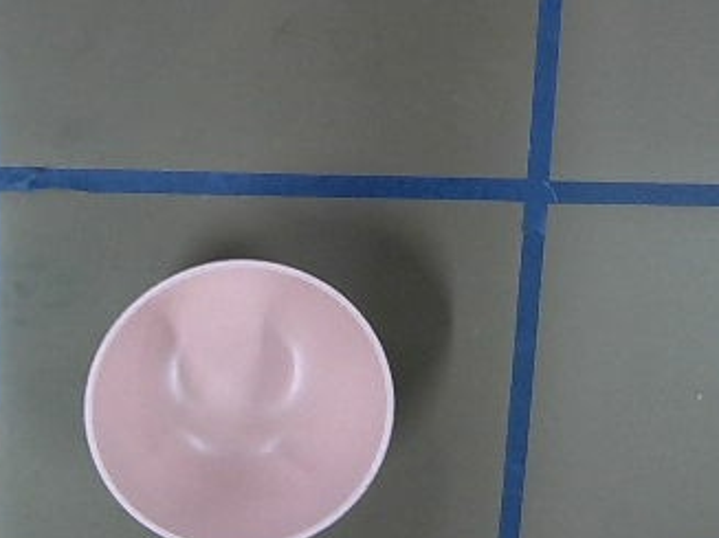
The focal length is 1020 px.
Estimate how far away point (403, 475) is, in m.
0.45
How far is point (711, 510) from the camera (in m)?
0.46
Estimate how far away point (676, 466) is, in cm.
45.5
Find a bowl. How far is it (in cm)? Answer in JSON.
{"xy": [238, 407], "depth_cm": 43.8}
